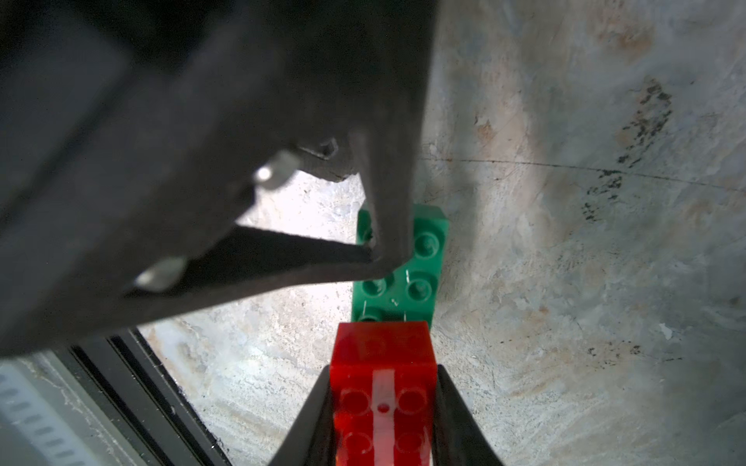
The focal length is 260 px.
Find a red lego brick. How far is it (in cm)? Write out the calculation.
Pixel: (384, 367)
Edge pixels: (333, 393), (434, 393)
Span in the image = 434 - 333 = 101 px
Actual span ≈ 3.0 cm
Distance = focal length * actual span / span in the image = 260 * 3.0 / 101 = 7.7 cm
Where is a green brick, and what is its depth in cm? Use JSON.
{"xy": [394, 298], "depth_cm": 9.5}
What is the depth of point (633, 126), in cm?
11.3
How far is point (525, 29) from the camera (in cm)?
10.5
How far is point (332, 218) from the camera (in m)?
0.131
